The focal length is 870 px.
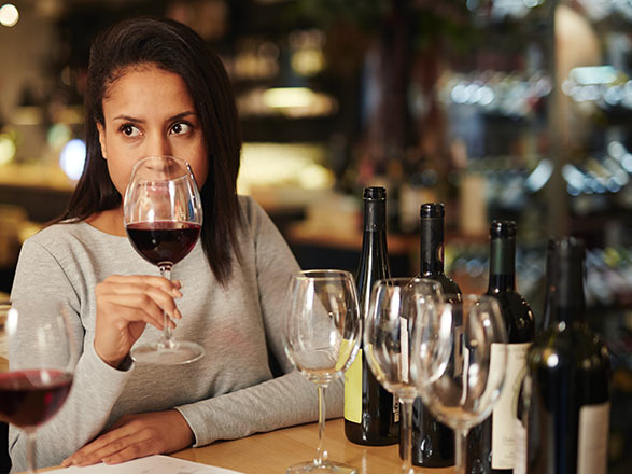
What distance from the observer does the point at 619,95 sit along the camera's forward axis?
4174 mm

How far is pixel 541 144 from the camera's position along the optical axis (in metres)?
4.01

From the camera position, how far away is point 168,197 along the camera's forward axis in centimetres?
126

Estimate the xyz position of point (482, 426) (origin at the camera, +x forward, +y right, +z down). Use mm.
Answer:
(1112, 211, 239)

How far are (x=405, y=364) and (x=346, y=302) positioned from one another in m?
0.11

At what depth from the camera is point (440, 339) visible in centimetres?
94

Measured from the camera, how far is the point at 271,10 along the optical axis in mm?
7589

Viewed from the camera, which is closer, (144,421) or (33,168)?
(144,421)

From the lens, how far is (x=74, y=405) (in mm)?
1230

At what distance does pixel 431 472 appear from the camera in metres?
1.18

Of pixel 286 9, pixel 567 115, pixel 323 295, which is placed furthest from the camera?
pixel 286 9

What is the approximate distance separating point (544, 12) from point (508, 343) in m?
3.06

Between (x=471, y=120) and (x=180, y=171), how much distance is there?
3386mm

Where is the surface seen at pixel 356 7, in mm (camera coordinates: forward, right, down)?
(3873, 181, -1019)

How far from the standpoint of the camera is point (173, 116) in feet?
4.73

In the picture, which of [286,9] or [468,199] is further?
[286,9]

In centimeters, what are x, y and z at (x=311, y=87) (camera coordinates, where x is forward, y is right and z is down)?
(741, -4, -127)

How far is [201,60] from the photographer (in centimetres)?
149

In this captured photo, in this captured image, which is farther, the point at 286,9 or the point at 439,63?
the point at 286,9

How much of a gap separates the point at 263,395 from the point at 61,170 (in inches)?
253

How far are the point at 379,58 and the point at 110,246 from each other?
2.79m

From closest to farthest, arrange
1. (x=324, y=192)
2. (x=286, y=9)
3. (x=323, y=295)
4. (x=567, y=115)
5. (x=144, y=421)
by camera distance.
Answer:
(x=323, y=295), (x=144, y=421), (x=567, y=115), (x=324, y=192), (x=286, y=9)

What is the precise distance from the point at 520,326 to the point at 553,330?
0.37ft
